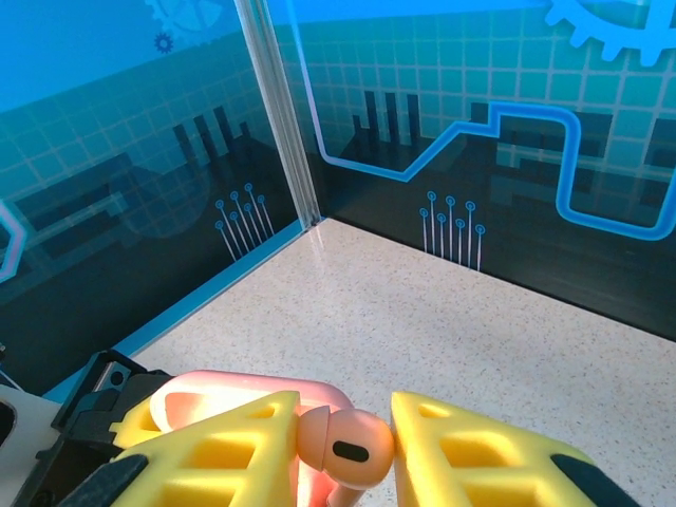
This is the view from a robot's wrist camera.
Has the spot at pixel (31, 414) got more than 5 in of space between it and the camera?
yes
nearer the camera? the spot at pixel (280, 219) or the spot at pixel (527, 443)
the spot at pixel (527, 443)
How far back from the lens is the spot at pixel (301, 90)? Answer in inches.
31.4 in
